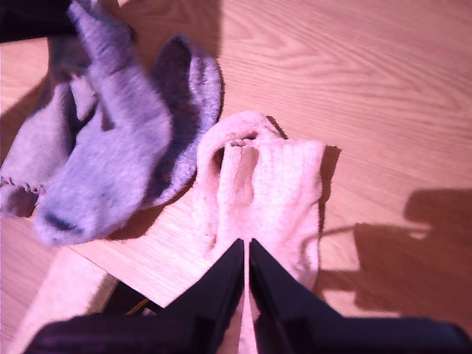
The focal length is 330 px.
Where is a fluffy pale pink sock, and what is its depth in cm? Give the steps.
Location: (262, 195)
Opposite edges: (196, 195), (318, 202)
Size in pixels = sqrt((318 - 196)^2 + (202 - 195)^2) = 122 px
Physical size ≈ 10.2 cm
Distance from the camera = focal length * physical size / size in pixels = 330 * 10.2 / 122 = 27.6 cm
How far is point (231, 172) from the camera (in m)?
0.271
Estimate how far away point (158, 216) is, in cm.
33.1
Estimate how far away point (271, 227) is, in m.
0.284
